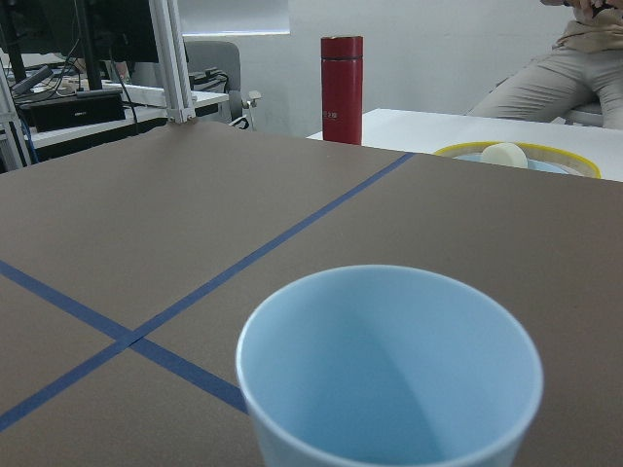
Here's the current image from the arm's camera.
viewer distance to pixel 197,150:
609 millimetres
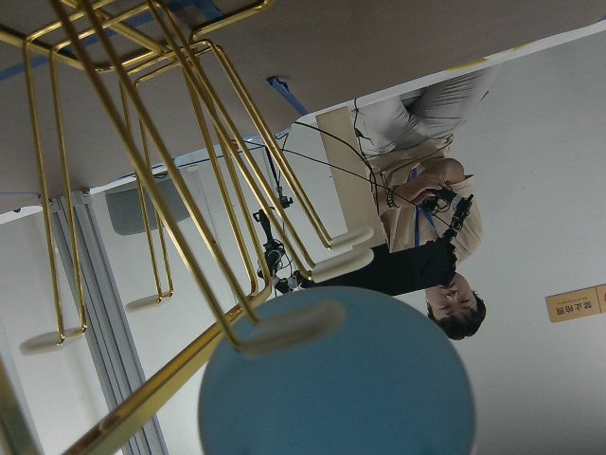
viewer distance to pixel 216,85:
397 millimetres
